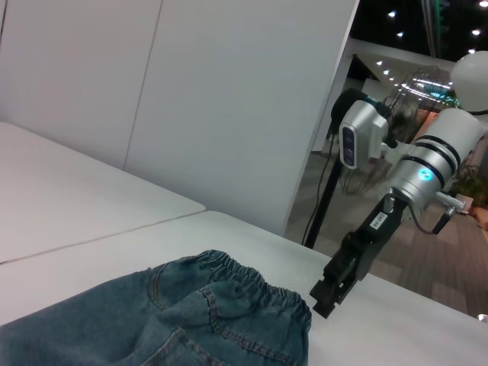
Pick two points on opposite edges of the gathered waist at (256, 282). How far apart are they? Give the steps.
True span ≈ 2.6 cm
Edge pixels: (249, 296), (261, 275)
Apparent span = √((261 − 249)² + (296 − 275)²) = 24 px
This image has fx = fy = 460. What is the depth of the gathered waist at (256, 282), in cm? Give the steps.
Depth = focal length × true span ÷ apparent span = 460 × 2.6 ÷ 24 = 49.8 cm
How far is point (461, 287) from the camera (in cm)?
329.4
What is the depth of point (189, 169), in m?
0.968
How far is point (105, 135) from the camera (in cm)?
103.7
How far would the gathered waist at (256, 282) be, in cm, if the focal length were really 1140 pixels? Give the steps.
Depth = focal length × true span ÷ apparent span = 1140 × 2.6 ÷ 24 = 123.5 cm
